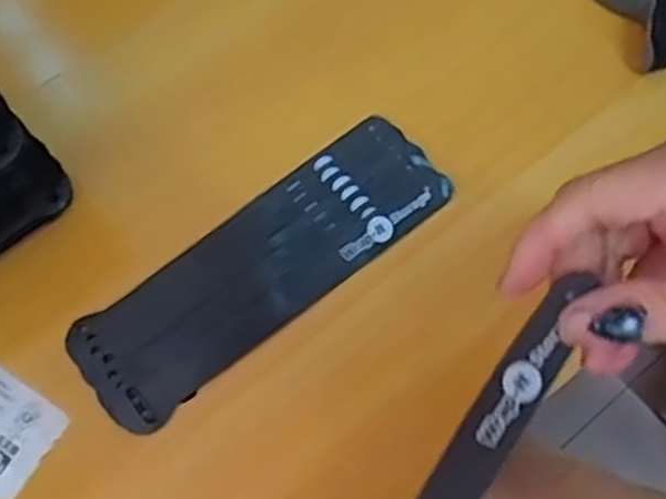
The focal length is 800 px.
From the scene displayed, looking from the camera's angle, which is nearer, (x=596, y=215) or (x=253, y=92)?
(x=596, y=215)

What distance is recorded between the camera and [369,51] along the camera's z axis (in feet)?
1.722

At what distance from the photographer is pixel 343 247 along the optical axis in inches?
16.06

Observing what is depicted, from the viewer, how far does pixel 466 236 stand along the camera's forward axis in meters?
0.461

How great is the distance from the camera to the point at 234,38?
21.54 inches

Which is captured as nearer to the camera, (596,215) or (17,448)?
(596,215)

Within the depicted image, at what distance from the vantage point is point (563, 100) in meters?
0.474

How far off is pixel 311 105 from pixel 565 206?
0.970 feet

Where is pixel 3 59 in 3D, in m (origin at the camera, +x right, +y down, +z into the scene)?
(-0.218, -0.126, 0.527)

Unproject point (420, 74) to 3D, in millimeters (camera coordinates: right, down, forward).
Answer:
(56, -112, 514)

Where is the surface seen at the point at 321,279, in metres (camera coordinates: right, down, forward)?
(-0.006, 0.016, 0.408)

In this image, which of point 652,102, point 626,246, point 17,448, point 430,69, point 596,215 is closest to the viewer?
point 596,215

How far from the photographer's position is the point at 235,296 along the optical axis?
40.6 centimetres

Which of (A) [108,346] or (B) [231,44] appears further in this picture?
(B) [231,44]

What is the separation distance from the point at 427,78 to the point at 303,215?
0.155m

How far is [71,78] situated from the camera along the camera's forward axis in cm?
54.1

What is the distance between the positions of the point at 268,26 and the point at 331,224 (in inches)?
7.80

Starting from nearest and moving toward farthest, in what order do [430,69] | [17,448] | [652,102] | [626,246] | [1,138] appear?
[626,246]
[1,138]
[17,448]
[652,102]
[430,69]

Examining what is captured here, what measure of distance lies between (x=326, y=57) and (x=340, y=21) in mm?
25

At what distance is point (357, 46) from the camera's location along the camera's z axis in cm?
52.8

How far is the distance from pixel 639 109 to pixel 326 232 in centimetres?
18.9

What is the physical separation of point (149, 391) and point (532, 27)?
305 mm

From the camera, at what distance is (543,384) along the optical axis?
27.3cm
